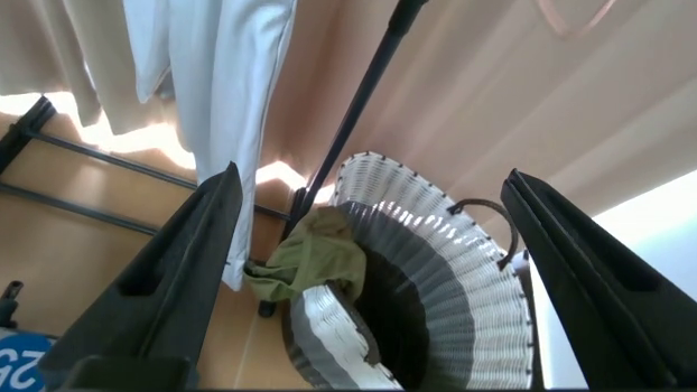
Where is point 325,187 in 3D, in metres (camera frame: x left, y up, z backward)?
(0.049, 0.018, -0.790)

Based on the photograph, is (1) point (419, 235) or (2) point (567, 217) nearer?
(2) point (567, 217)

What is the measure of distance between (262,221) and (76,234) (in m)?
0.43

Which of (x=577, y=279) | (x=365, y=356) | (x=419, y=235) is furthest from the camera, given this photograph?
(x=419, y=235)

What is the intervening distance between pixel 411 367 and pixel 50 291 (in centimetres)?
81.1

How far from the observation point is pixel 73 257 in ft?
2.63

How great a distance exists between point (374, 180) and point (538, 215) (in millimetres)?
570

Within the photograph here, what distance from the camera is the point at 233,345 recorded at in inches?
33.35

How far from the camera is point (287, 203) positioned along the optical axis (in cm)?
105.3

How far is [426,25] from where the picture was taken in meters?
0.62

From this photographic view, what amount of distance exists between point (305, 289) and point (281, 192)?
1.911 feet

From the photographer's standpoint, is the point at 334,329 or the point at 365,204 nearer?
the point at 334,329

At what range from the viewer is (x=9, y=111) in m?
0.85

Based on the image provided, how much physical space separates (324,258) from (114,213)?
2.104 feet

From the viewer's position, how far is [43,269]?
30.46 inches

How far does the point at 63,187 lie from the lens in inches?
33.09

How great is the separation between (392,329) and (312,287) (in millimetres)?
442

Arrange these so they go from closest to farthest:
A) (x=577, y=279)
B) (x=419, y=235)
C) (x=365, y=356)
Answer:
(x=577, y=279)
(x=365, y=356)
(x=419, y=235)

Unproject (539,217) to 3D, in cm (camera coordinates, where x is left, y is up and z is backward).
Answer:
(-7.3, -0.8, -13.7)

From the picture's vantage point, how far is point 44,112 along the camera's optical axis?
0.89 meters

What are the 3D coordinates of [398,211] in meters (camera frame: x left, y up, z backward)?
(-0.102, -0.031, -0.738)

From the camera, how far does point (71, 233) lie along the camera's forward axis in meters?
0.82
